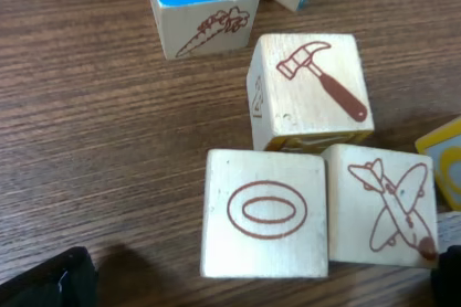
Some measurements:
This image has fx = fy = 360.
If the airplane had to be moved to sit on the centre marker, should it go right or left?

left

If an object sitting exactly at the photo's centre swapped places with the airplane, which way would that object move, left or right?

right

Which side edge, right or left, would the hammer cube located at column 308, row 90 leave the frame through if it took the longest horizontal path out?

left

